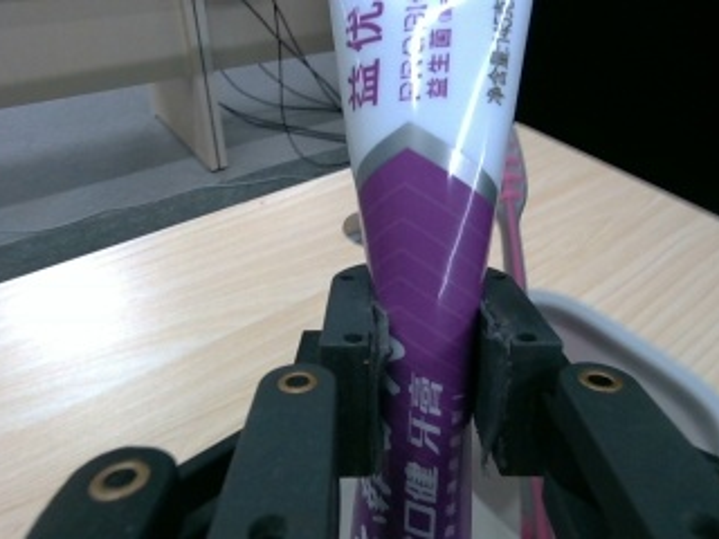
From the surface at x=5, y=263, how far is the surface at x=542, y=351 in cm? 156.2
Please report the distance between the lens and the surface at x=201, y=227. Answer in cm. 36.4
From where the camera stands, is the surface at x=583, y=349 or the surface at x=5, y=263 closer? surface at x=583, y=349
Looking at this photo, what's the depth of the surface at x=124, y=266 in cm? 32.8
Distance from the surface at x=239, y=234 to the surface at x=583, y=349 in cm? 26.7
